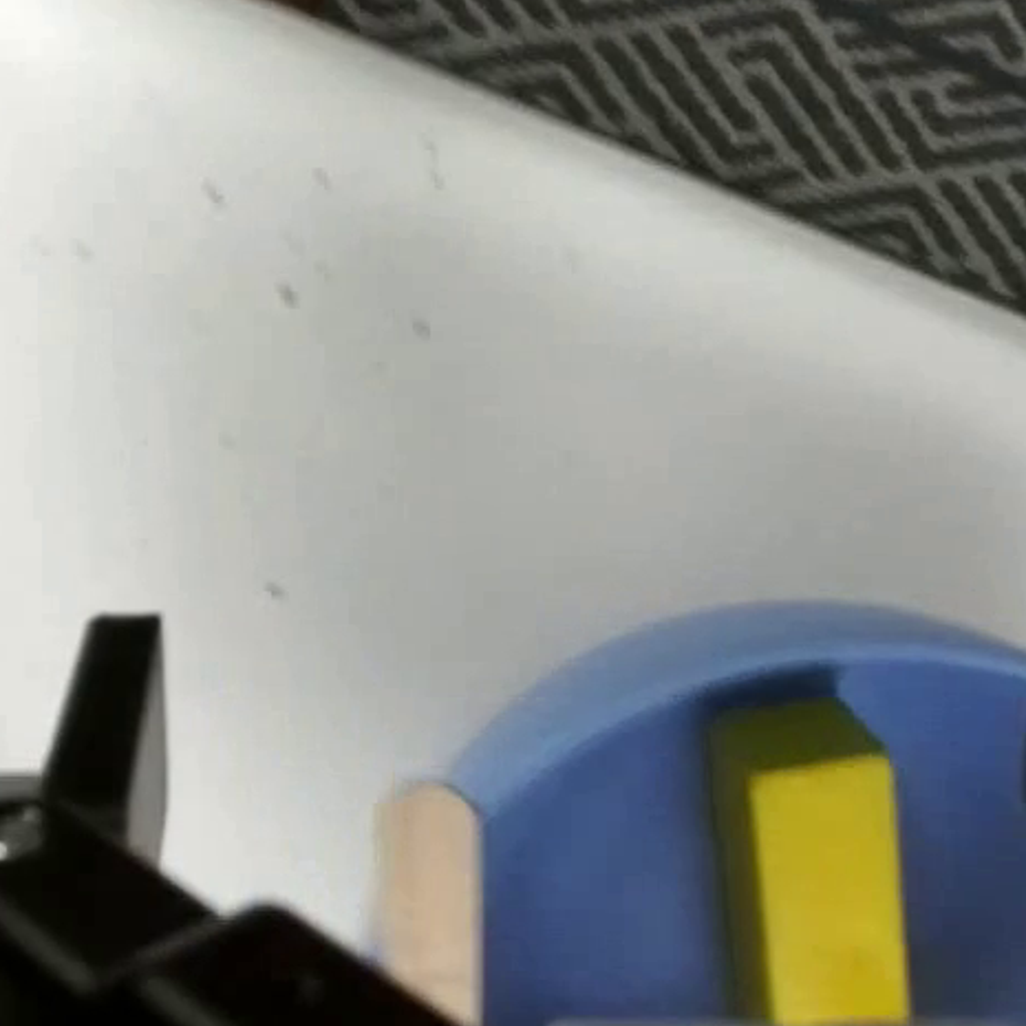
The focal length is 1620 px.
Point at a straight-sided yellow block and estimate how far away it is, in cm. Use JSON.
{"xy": [830, 892], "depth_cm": 30.8}
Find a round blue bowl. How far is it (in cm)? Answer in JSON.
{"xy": [753, 640], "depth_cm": 30.8}
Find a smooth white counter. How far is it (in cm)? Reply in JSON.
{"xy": [248, 336], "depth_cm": 30.1}
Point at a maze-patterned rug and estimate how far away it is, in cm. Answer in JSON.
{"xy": [996, 5], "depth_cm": 119.4}
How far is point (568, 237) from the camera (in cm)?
29.8
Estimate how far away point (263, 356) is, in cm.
30.3
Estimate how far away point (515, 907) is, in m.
0.340
